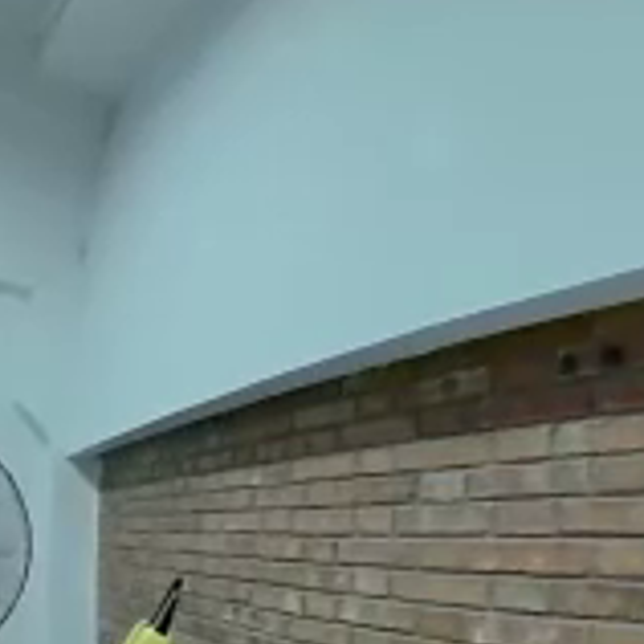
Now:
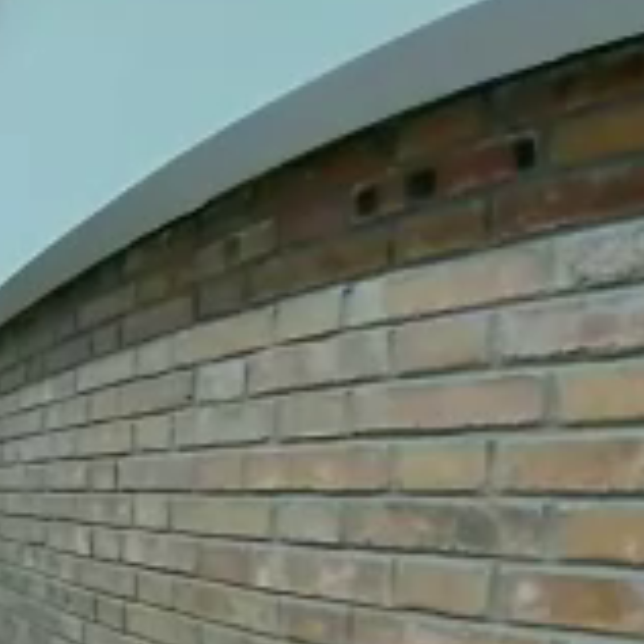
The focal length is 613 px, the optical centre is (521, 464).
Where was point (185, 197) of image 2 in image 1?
[419, 347]
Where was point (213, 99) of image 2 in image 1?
[460, 288]
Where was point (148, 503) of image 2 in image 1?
[368, 575]
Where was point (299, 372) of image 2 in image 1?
[514, 485]
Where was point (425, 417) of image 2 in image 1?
[618, 524]
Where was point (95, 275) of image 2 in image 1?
[314, 389]
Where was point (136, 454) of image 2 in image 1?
[356, 536]
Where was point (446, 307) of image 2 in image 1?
[634, 448]
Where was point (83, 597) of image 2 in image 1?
out of view
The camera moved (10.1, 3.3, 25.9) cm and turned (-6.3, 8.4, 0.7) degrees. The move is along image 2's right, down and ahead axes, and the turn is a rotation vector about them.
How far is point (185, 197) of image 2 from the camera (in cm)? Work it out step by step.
Same point in image 1: (419, 347)
Lens distortion: too large to triangulate
Depth by eye ≈ 66.6 cm
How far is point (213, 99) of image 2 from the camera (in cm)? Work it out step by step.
Same point in image 1: (460, 288)
Lens distortion: too large to triangulate
Depth by eye ≈ 53.4 cm
